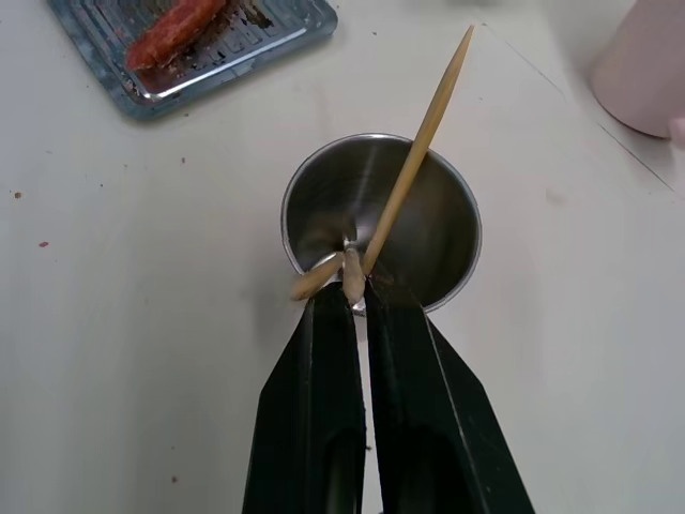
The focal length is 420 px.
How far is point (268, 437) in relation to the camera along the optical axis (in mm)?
60

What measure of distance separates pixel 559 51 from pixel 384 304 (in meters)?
0.336

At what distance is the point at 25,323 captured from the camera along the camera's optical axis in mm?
205

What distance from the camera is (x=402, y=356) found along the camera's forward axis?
6.8 cm

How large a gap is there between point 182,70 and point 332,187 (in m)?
0.159

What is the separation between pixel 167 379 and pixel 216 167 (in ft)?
0.394

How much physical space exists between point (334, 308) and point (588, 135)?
296 mm

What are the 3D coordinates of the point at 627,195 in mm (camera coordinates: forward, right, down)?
(278, 194, -40)

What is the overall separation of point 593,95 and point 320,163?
0.875ft

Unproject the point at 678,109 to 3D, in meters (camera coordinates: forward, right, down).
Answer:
(0.265, 0.217, -0.092)

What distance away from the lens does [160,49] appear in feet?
0.802

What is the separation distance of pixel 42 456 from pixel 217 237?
0.415ft

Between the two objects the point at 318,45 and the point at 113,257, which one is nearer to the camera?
the point at 113,257

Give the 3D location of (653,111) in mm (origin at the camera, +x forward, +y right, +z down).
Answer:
(274, 208, -94)

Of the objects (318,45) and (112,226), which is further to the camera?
(318,45)

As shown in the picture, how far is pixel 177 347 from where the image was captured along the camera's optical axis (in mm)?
206

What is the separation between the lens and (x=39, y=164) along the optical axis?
23.5 cm

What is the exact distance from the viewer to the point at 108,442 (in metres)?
0.188

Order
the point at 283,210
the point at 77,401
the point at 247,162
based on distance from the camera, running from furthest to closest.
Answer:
the point at 247,162, the point at 77,401, the point at 283,210

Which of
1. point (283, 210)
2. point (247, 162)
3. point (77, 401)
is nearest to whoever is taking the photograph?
point (283, 210)

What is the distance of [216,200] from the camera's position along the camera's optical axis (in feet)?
0.781

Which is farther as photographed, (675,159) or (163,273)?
(675,159)

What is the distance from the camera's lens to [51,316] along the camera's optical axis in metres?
0.207
